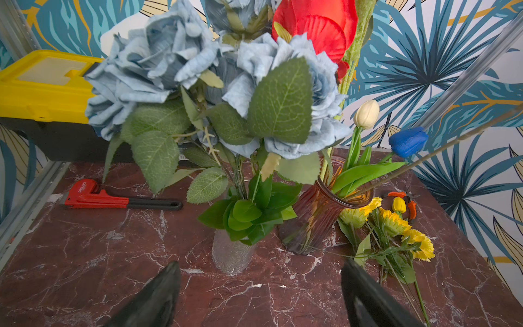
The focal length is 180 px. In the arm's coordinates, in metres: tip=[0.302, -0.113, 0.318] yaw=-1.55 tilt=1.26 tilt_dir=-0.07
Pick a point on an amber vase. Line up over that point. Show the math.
Amber vase: pixel (318, 207)
Spot straight below the gripper: below the picture
Offset right in the picture ≈ 0.143 m
Offset up in the picture ≈ 0.140 m
Picture right, in the arm's axes = (cos(yaw), sin(yaw)) = (cos(-1.55), sin(-1.55)) = (0.021, -1.000)
Picture up, in the arm's axes = (-sin(yaw), cos(yaw)) = (1.000, 0.021)
Move = offset right × picture right + offset up × picture up = 0.143 × (0.021, -1.000) + 0.140 × (1.000, 0.021) = (0.143, -0.140) m
Goal = tip + move = (0.302, -0.113) + (0.143, -0.140) = (0.445, -0.253) m
Distance to move = √(0.143² + (-0.140)²) = 0.200 m
Lined up already (within 0.02 m)? 0.200 ≥ 0.02, so no
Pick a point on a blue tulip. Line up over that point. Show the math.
Blue tulip: pixel (407, 142)
Spot straight below the gripper: below the picture
Offset right in the picture ≈ 0.208 m
Offset up in the picture ≈ 0.164 m
Picture right, in the arm's axes = (cos(yaw), sin(yaw)) = (cos(-1.55), sin(-1.55)) = (0.021, -1.000)
Picture up, in the arm's axes = (-sin(yaw), cos(yaw)) = (1.000, 0.021)
Move = offset right × picture right + offset up × picture up = 0.208 × (0.021, -1.000) + 0.164 × (1.000, 0.021) = (0.168, -0.205) m
Goal = tip + move = (0.302, -0.113) + (0.168, -0.205) = (0.470, -0.318) m
Distance to move = √(0.168² + (-0.205)²) = 0.265 m
Lined up already (within 0.02 m)? 0.265 ≥ 0.02, so no
